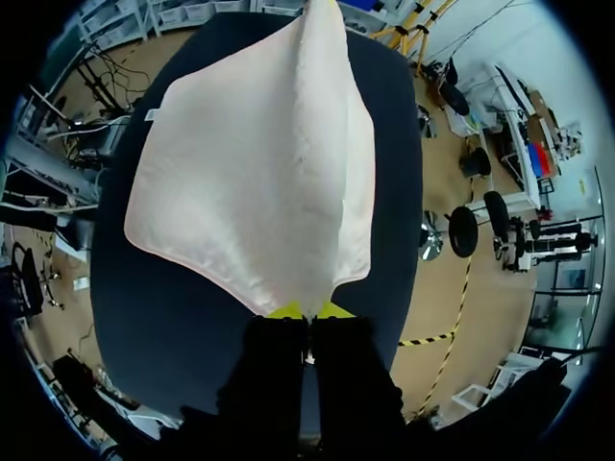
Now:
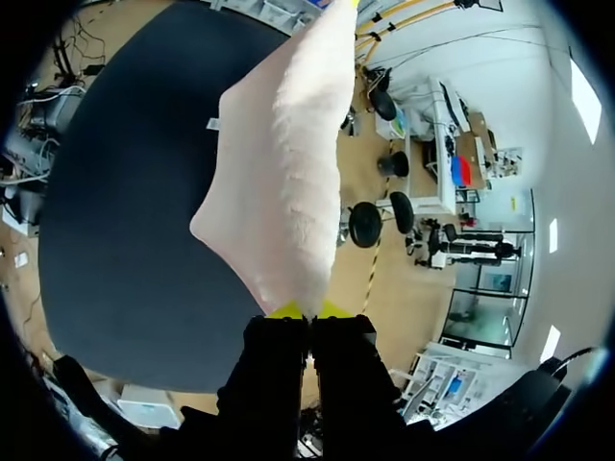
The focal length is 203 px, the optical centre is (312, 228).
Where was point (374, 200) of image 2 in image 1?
[464, 204]
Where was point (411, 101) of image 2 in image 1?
[475, 92]
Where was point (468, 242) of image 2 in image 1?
[551, 237]
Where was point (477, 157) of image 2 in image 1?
[546, 141]
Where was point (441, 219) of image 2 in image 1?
[524, 216]
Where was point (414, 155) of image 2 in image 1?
[490, 149]
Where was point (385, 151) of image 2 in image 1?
[464, 149]
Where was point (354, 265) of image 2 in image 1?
[450, 276]
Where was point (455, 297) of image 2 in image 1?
[536, 300]
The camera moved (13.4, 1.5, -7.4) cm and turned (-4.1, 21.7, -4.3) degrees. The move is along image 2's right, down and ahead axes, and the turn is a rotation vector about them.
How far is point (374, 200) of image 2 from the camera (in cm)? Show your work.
In image 1: (464, 204)
Lens distortion: too large to triangulate
Depth by eye ≈ 183.3 cm
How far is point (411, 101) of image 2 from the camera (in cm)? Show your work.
In image 1: (475, 92)
Lens distortion: too large to triangulate
Depth by eye ≈ 192.5 cm
